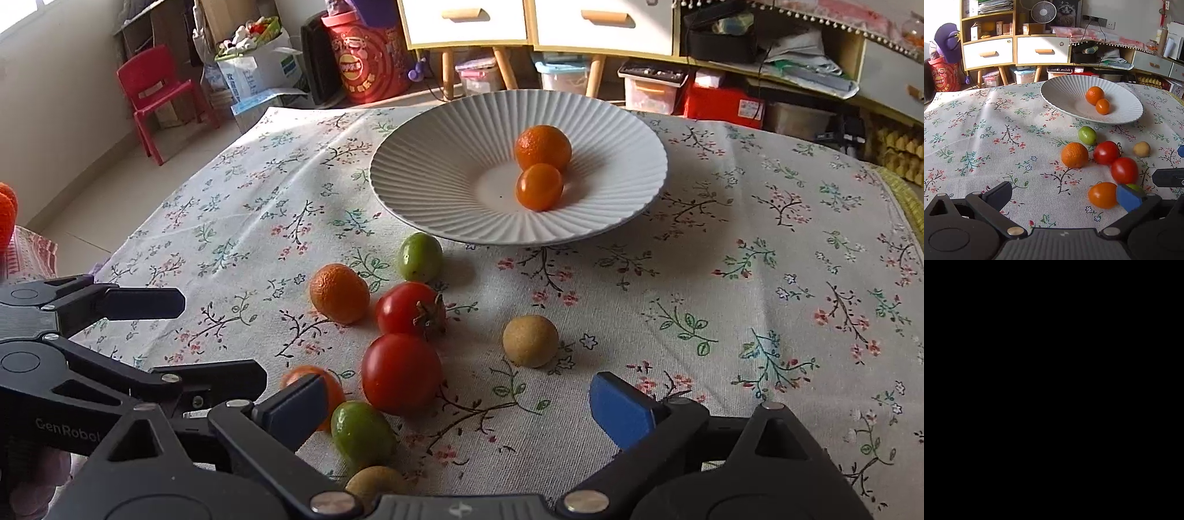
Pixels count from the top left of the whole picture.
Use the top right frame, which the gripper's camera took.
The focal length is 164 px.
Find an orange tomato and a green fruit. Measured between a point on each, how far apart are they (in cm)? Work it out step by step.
Orange tomato: at (1101, 195), depth ≈ 16.5 cm
Green fruit: at (1087, 135), depth ≈ 24.0 cm
Offset in the image plane ≈ 6.9 cm
Depth offset = 24.0 − 16.5 = 7.5 cm
Distance = √(offset in the image plane² + depth offset²) = √(6.9² + 7.5²) = 10.2 cm
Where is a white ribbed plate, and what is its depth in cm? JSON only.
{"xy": [1060, 99], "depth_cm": 30.7}
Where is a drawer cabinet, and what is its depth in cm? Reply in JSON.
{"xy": [1016, 49], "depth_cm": 89.3}
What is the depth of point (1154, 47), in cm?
111.6
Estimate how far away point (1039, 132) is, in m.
0.261
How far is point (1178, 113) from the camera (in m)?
0.368
